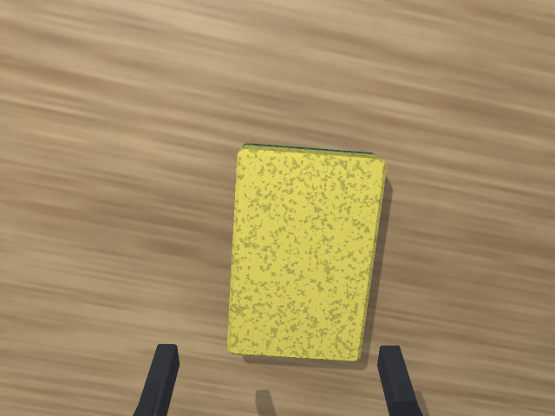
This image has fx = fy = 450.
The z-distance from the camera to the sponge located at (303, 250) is 209 mm.
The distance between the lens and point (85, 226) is 232 mm.
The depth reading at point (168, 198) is 228 mm.
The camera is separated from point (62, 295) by 242 mm.
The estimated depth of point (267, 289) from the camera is 214 mm.
